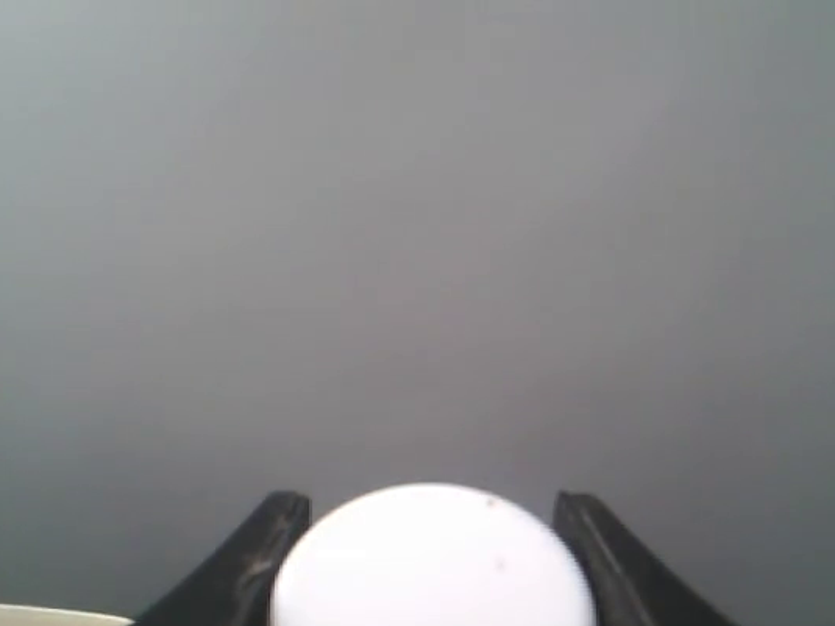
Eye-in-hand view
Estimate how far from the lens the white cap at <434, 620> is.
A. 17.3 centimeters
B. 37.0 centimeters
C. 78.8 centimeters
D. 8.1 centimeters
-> D.
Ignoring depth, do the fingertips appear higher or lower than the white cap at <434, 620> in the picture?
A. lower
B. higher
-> B.
